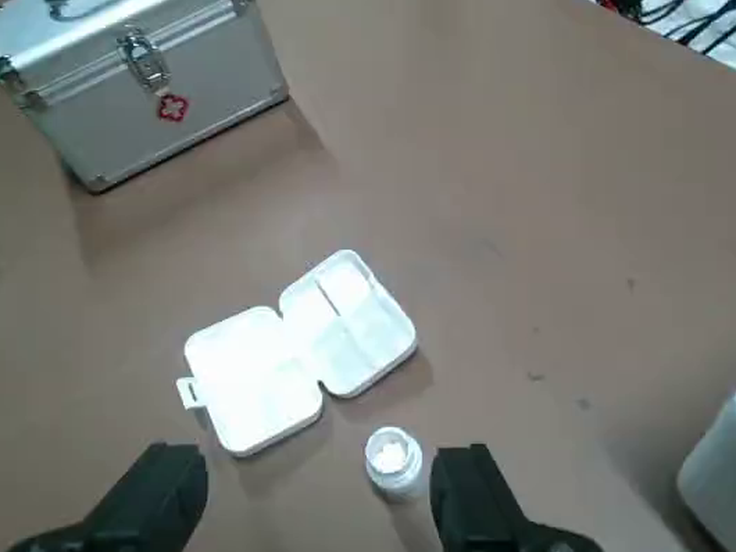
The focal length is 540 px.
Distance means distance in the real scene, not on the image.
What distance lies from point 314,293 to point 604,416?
0.729 feet

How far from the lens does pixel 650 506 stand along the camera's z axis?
0.30m

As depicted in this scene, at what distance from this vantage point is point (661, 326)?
367 millimetres

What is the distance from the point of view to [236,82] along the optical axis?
57.0 centimetres

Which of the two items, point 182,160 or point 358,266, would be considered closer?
point 358,266

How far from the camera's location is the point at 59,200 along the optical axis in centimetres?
59.7

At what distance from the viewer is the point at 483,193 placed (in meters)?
0.47

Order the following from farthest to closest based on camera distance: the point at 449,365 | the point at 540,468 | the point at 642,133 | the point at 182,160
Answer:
the point at 182,160, the point at 642,133, the point at 449,365, the point at 540,468

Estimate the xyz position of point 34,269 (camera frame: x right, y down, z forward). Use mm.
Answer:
(-339, -6, 533)

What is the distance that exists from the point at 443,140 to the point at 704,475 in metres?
0.36

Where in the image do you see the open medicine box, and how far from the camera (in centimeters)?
(302, 350), 39.5 centimeters

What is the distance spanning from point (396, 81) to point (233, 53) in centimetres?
17.6

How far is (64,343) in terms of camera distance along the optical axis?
466 millimetres

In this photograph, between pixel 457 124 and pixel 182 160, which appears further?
pixel 182 160

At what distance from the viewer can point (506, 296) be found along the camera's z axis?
0.41m

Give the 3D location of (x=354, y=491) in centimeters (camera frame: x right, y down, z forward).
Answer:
(-0.8, 13.9, 34.0)

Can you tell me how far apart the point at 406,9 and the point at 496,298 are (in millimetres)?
455

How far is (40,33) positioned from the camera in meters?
0.48
